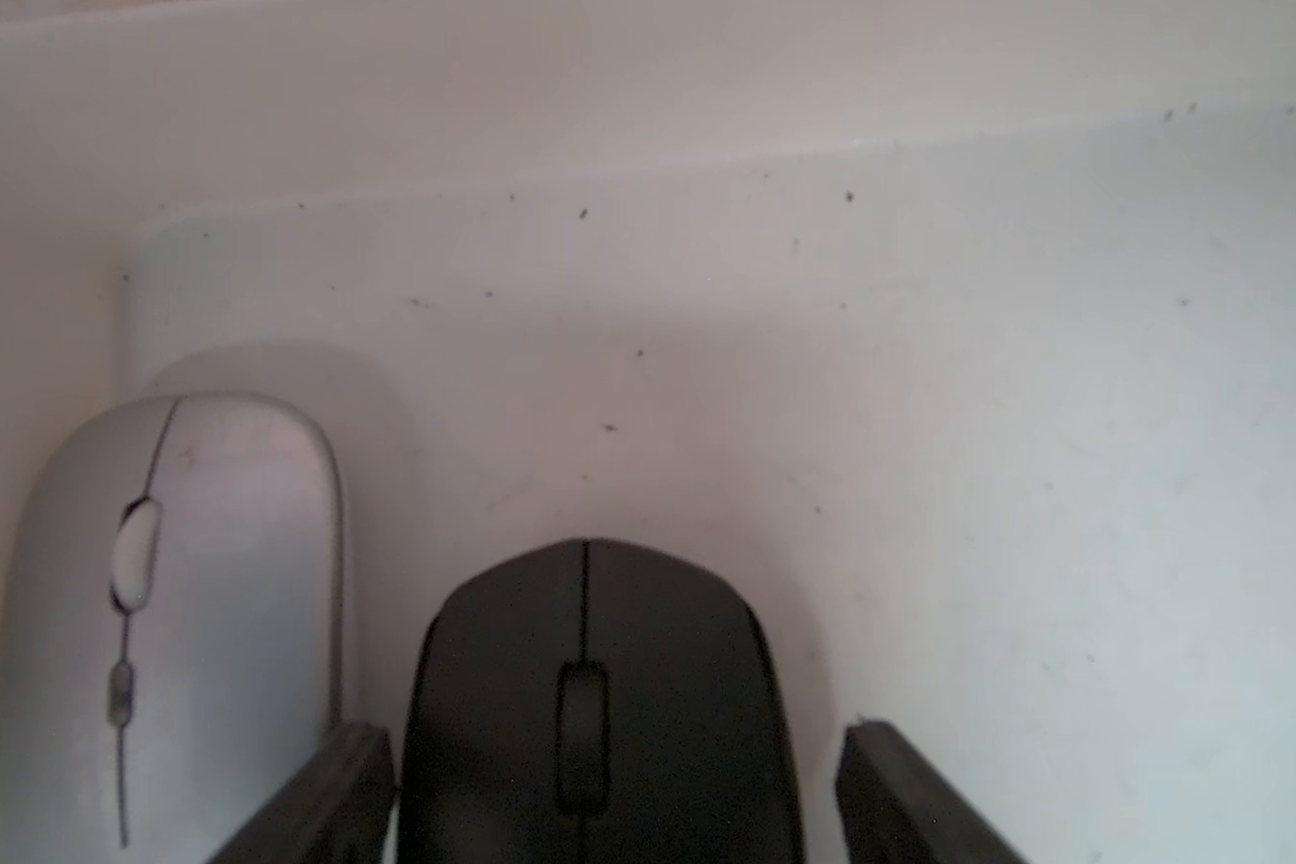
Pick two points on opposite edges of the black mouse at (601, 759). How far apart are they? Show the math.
Real size ≈ 5.3 cm
Opposite edges: (404, 759), (792, 759)
Apparent size = 792 − 404 = 388 px
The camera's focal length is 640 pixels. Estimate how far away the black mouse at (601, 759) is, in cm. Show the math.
Depth = focal length × real size / apparent size = 640 × 5.3 / 388 = 8.7 cm
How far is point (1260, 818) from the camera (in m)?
0.102
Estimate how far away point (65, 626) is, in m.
0.096
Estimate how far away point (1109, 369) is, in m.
0.106
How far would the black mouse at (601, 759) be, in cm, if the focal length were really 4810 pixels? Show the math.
Depth = focal length × real size / apparent size = 4810 × 5.3 / 388 = 65.7 cm
